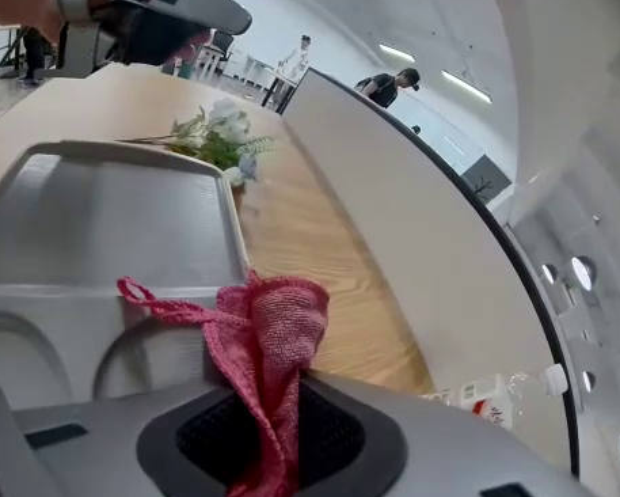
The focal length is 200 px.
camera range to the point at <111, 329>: 6.6 cm.
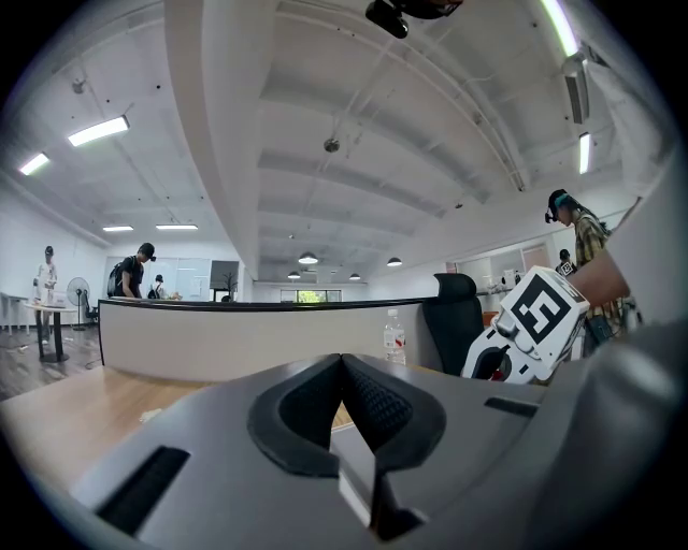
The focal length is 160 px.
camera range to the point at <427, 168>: 272.7 cm.
